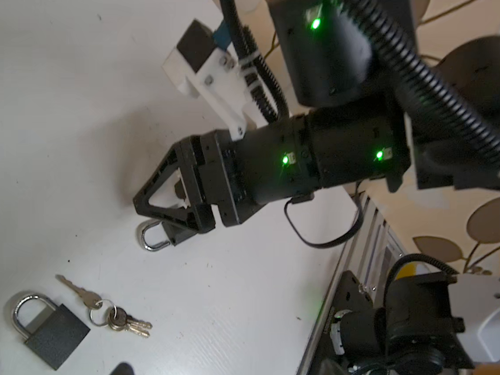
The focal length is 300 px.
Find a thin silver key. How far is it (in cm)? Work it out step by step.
Position in the image: (122, 322)
Edge pixels: (108, 314), (149, 335)
Size in pixels = sqrt((149 - 108)**2 + (335 - 314)**2) = 46 px
Actual size ~ 3.9 cm
Depth = focal length * actual size / size in pixels = 300 * 3.9 / 46 = 25.4 cm
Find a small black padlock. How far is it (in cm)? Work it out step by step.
Position in the image: (60, 333)
Edge pixels: (18, 301), (73, 350)
Size in pixels = sqrt((73 - 18)**2 + (350 - 301)**2) = 74 px
Actual size ~ 5.1 cm
Depth = focal length * actual size / size in pixels = 300 * 5.1 / 74 = 20.7 cm
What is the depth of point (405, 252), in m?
0.627
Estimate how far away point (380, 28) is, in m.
0.115
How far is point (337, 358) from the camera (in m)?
0.372
